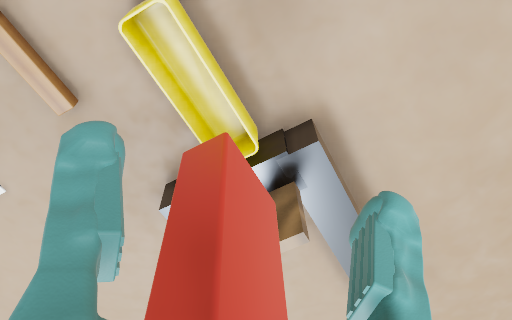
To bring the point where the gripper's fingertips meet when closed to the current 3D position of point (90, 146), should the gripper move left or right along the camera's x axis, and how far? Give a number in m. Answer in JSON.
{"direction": "left", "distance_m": 0.038}

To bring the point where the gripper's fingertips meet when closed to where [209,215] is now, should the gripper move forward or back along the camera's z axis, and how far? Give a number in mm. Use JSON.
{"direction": "forward", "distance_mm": 92}

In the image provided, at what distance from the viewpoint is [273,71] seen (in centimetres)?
42.1

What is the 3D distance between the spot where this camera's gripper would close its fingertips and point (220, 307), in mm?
70

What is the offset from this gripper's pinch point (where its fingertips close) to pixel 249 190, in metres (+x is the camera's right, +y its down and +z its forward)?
(-0.001, 0.013, 0.151)

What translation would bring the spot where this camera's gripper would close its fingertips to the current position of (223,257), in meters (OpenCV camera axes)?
(-0.013, 0.039, 0.067)

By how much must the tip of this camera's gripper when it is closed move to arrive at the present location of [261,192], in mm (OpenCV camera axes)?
(7, 17, 177)

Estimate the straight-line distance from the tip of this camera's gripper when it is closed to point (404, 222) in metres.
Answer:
0.048

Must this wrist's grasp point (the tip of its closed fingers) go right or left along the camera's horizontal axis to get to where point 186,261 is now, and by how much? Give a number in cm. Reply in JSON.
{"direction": "left", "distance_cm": 3.1}

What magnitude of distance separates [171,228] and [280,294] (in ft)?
0.257

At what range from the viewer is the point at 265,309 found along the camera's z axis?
21.0 cm

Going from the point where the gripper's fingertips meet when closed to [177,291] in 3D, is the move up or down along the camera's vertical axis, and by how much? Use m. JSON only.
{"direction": "down", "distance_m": 0.052}

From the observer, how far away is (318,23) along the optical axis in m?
0.395

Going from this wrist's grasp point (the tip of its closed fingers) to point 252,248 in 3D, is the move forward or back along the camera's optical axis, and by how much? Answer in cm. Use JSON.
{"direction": "forward", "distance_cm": 10.8}

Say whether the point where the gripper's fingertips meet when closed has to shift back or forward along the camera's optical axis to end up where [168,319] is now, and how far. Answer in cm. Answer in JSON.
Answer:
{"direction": "forward", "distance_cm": 4.8}

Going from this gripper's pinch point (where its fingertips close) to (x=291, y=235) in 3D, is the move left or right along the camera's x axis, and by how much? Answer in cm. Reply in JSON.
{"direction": "right", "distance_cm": 3.7}

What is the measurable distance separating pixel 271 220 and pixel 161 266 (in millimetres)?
109

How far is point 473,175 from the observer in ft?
1.660

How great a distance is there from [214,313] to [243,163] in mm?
141

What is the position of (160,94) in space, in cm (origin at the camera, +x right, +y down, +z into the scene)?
(-10.4, -7.2, 43.2)
